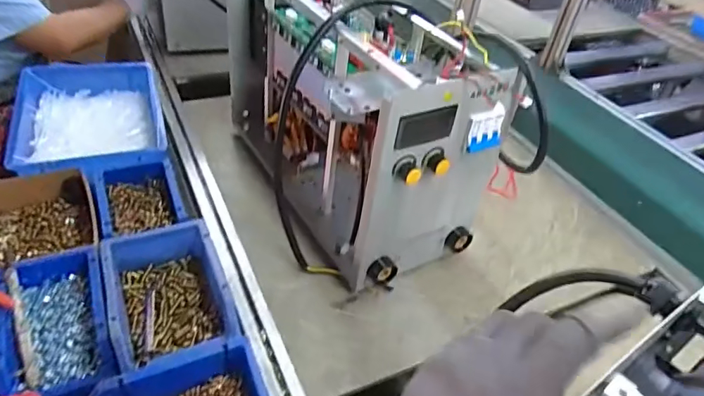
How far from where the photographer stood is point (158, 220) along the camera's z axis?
66.1cm

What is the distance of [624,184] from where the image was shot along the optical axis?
96.2 cm

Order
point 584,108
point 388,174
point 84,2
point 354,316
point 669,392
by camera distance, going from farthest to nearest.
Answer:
1. point 84,2
2. point 584,108
3. point 354,316
4. point 388,174
5. point 669,392

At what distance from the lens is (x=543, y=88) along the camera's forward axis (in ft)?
4.262

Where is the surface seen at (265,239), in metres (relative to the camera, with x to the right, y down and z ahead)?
(-0.130, 0.061, 0.737)

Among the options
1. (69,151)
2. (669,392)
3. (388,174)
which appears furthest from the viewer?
(69,151)

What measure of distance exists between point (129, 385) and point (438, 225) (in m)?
0.421

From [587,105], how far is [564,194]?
0.428m

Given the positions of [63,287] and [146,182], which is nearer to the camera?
[63,287]

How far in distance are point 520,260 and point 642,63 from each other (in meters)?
1.326

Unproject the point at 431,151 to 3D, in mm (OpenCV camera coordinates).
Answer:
(92, -53, 568)

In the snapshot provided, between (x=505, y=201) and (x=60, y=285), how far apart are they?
68.5cm

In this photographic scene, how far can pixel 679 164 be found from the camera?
108.6cm

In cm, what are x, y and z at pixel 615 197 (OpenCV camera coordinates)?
(50.6, -0.1, 94.7)

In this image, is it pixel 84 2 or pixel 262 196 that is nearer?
pixel 262 196

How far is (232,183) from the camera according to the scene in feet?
2.693

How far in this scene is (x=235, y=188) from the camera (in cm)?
81.0

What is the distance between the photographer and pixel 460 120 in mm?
557

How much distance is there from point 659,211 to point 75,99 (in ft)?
3.467

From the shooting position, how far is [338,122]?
2.203 ft

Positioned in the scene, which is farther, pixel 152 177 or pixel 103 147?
pixel 103 147

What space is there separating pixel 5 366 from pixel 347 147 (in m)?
0.446

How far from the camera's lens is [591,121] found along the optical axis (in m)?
1.228
